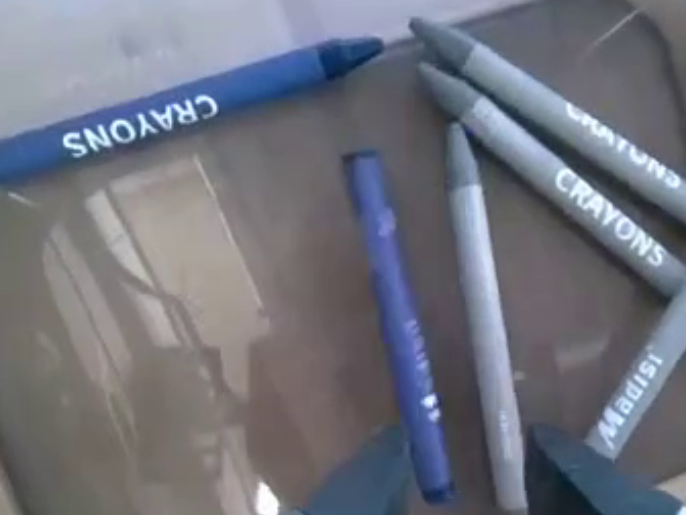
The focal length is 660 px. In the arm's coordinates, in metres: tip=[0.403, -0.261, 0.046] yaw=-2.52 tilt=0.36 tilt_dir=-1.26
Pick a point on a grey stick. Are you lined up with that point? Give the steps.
Grey stick: pixel (503, 424)
Spot straight below the gripper: (436, 412)
Offset right in the picture ≈ 0.013 m
Offset up in the picture ≈ -0.002 m
Picture right, in the arm's axes = (cos(yaw), sin(yaw)) = (cos(-2.52), sin(-2.52)) = (-0.813, -0.582)
Picture up, in the arm's axes = (-sin(yaw), cos(yaw)) = (0.582, -0.813)
Move = offset right × picture right + offset up × picture up = 0.013 × (-0.813, -0.582) + (-0.002) × (0.582, -0.813) = (-0.012, -0.006) m
Goal = tip + move = (0.403, -0.261) + (-0.012, -0.006) = (0.391, -0.267) m
Length of the move = √((-0.012)² + (-0.006)²) = 0.013 m
Lined up (within 0.02 m)? 0.013 < 0.02, so yes
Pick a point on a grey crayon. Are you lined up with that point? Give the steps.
Grey crayon: pixel (511, 86)
Spot straight below the gripper: (436, 412)
Offset right in the picture ≈ 0.015 m
Offset up in the picture ≈ 0.072 m
Picture right, in the arm's axes = (cos(yaw), sin(yaw)) = (cos(-2.52), sin(-2.52)) = (-0.813, -0.582)
Picture up, in the arm's axes = (-sin(yaw), cos(yaw)) = (0.582, -0.813)
Move = offset right × picture right + offset up × picture up = 0.015 × (-0.813, -0.582) + 0.072 × (0.582, -0.813) = (0.030, -0.067) m
Goal = tip + move = (0.403, -0.261) + (0.030, -0.067) = (0.433, -0.328) m
Length of the move = √(0.030² + (-0.067)²) = 0.073 m
Lined up (within 0.02 m)? 0.073 ≥ 0.02, so no
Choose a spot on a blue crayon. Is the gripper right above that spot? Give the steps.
Blue crayon: pixel (152, 117)
Spot straight below the gripper: (436, 412)
Offset right in the picture ≈ -0.061 m
Offset up in the picture ≈ 0.062 m
Picture right, in the arm's axes = (cos(yaw), sin(yaw)) = (cos(-2.52), sin(-2.52)) = (-0.813, -0.582)
Picture up, in the arm's axes = (-sin(yaw), cos(yaw)) = (0.582, -0.813)
Move = offset right × picture right + offset up × picture up = -0.061 × (-0.813, -0.582) + 0.062 × (0.582, -0.813) = (0.086, -0.015) m
Goal = tip + move = (0.403, -0.261) + (0.086, -0.015) = (0.489, -0.276) m
Length of the move = √(0.086² + (-0.015)²) = 0.087 m
Lined up (within 0.02 m)? 0.087 ≥ 0.02, so no
